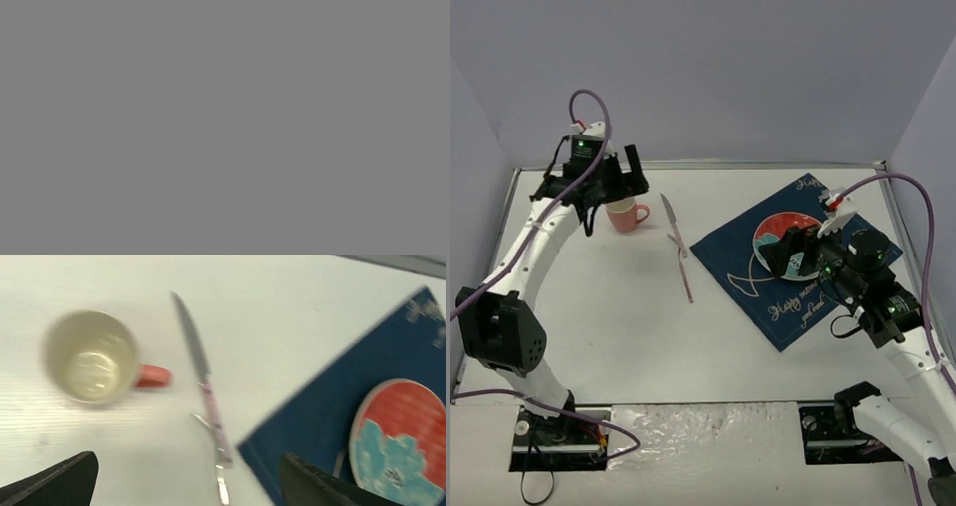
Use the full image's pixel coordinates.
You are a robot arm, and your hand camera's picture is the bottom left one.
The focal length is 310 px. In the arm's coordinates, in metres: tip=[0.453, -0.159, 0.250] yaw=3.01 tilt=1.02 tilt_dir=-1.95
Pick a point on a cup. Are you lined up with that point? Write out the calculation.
Cup: pixel (93, 367)
Where the gripper would land if lowered straight down: (122, 453)
Gap right in the picture ~ -0.037 m
Gap up in the picture ~ 0.098 m
Picture right, in the arm's axes = (cos(yaw), sin(yaw)) = (cos(3.01), sin(3.01)) = (-0.991, 0.131)
Picture up, in the arm's axes = (-sin(yaw), cos(yaw)) = (-0.131, -0.991)
Move = gap right * picture right + gap up * picture up = -0.037 * (-0.991, 0.131) + 0.098 * (-0.131, -0.991) = (0.024, -0.102) m
Target = tip + move = (0.453, -0.159) + (0.024, -0.102) = (0.477, -0.261) m
Length of the move = sqrt(0.024**2 + (-0.102)**2) = 0.105 m
Lined up (within 0.02 m)? 0.105 >= 0.02, so no
